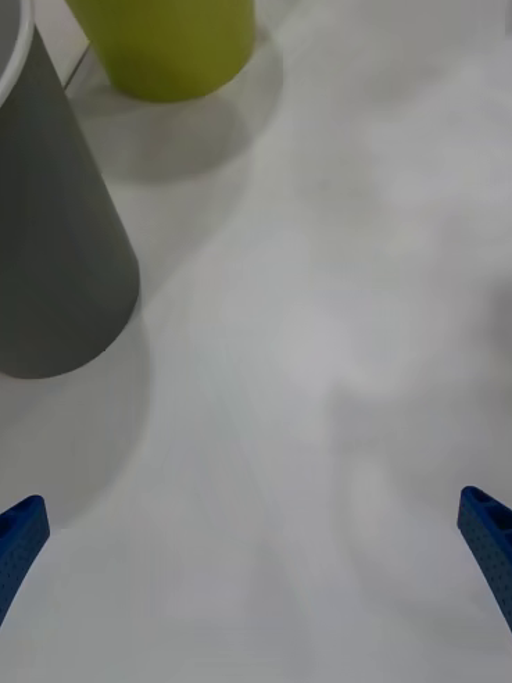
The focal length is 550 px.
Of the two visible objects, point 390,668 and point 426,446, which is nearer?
point 390,668

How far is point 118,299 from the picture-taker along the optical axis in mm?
411

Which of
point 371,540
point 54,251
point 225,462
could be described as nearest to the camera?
point 54,251

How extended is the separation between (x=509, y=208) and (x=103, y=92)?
0.398 m

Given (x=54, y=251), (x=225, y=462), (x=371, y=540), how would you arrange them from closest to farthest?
(x=54, y=251), (x=371, y=540), (x=225, y=462)

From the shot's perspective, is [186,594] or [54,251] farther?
[186,594]

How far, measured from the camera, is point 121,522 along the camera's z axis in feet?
1.250

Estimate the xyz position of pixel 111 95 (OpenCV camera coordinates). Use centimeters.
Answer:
(-14.3, -24.4, 54.3)

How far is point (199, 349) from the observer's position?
42.4 cm

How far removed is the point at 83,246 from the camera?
0.341 metres

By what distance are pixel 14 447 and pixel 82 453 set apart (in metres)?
0.056

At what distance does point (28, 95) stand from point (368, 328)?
0.267m

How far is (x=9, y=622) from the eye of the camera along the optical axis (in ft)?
1.201

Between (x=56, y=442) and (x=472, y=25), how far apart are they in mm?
522

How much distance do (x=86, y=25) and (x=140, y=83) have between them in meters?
0.064

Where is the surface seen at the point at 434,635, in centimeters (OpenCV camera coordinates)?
(11.0, 18.0, 32.7)

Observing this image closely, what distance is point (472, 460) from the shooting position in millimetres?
362

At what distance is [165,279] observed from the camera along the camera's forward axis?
17.84 inches

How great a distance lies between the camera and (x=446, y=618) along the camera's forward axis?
329 millimetres

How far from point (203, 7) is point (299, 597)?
1.493ft

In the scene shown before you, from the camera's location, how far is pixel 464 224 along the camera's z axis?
432 millimetres

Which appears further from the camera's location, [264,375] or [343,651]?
[264,375]

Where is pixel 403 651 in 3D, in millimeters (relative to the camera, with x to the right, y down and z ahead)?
(90, 189, 326)
